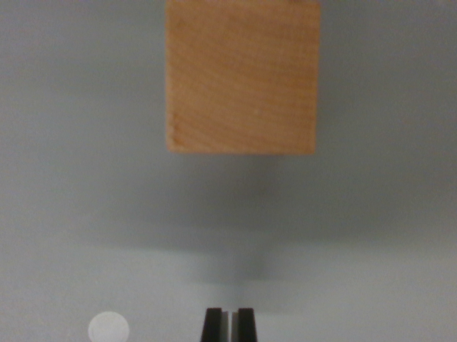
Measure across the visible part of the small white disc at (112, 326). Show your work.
Actual size ≈ 1.5 cm
Endpoints: (88, 326), (128, 326)
Apparent size = 128 − 88 = 40 px
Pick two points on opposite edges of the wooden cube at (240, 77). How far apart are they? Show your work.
Actual size ≈ 4.3 cm
Endpoints: (166, 77), (317, 77)
Apparent size = 317 − 166 = 151 px
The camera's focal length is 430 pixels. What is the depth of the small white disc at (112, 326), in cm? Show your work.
Distance = focal length × actual size ÷ apparent size = 430 × 1.5 ÷ 40 = 16.1 cm
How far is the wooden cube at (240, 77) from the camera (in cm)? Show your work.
Distance = focal length × actual size ÷ apparent size = 430 × 4.3 ÷ 151 = 12.2 cm
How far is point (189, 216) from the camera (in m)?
0.17
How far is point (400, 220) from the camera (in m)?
0.17
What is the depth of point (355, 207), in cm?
17.3
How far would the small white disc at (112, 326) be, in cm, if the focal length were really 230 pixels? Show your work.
Distance = focal length × actual size ÷ apparent size = 230 × 1.5 ÷ 40 = 8.6 cm
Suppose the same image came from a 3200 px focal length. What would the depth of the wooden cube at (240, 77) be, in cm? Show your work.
Distance = focal length × actual size ÷ apparent size = 3200 × 4.3 ÷ 151 = 91.1 cm
